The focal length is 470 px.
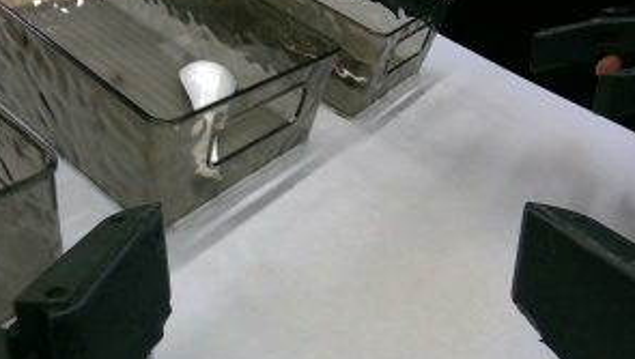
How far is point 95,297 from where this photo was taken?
6.4cm

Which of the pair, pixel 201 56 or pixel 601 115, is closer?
pixel 601 115

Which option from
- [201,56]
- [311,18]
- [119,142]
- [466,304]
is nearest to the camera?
[119,142]

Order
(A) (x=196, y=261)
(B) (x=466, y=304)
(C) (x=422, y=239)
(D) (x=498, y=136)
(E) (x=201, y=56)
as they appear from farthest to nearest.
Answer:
(D) (x=498, y=136), (E) (x=201, y=56), (C) (x=422, y=239), (B) (x=466, y=304), (A) (x=196, y=261)

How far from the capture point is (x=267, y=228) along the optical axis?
0.278 meters

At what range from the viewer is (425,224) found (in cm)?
31.8

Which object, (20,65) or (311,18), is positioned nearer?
(20,65)

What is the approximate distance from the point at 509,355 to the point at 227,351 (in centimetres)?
15.4

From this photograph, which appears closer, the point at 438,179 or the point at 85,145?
the point at 85,145

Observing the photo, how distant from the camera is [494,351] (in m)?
0.255

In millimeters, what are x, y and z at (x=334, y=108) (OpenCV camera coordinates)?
(14, -59, 392)

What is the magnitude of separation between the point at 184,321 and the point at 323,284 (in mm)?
78

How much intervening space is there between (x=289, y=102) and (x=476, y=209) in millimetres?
158

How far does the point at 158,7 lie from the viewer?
1.282 ft

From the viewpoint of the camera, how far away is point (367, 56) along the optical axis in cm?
35.3

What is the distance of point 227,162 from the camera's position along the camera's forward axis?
10.51 inches

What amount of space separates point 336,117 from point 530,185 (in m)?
0.170

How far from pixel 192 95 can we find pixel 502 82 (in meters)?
0.355

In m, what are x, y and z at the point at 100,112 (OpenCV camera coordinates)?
(-0.105, -0.032, 0.224)

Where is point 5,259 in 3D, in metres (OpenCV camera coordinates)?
(-0.119, 0.030, 0.172)

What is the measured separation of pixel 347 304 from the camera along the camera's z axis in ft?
0.831

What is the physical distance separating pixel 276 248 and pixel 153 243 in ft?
0.602

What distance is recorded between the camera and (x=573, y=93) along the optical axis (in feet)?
1.960
